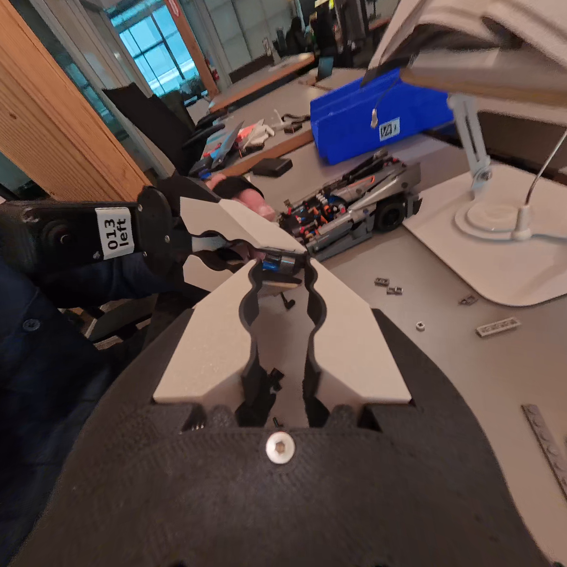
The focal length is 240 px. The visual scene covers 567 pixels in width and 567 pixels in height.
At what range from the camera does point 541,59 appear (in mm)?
143

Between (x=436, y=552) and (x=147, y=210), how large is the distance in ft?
0.760

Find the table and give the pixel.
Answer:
[429,353]

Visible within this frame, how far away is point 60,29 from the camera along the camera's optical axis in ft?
9.693

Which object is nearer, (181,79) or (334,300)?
(334,300)

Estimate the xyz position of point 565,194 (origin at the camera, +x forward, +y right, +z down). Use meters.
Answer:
(0.277, 0.329, -0.104)

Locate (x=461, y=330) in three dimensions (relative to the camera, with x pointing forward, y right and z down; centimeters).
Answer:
(22.6, 16.9, 4.5)

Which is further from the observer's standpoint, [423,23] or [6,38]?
[6,38]

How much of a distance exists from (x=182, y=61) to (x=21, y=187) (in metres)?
4.292

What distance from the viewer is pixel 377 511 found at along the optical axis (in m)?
0.041

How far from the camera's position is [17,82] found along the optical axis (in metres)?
0.474

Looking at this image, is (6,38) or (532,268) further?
(6,38)

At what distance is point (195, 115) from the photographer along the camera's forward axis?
498.0 cm

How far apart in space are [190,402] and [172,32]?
697.8 centimetres

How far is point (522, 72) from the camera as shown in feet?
0.504

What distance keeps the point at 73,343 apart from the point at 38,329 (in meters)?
0.050

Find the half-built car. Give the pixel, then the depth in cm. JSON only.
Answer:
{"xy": [346, 204], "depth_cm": 34.2}

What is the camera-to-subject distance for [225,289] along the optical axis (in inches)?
4.11

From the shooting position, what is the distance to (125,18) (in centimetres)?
433.0
